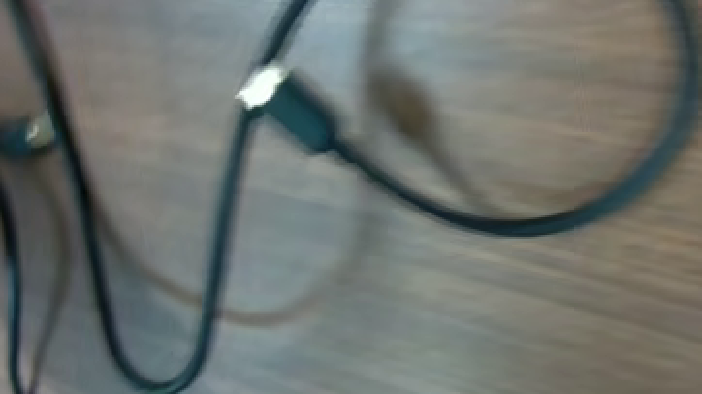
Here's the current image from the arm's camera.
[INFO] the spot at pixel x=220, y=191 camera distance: 0.250 m.
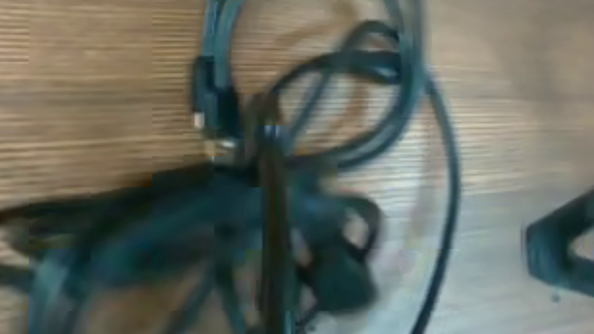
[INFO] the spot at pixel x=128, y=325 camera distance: 0.222 m.
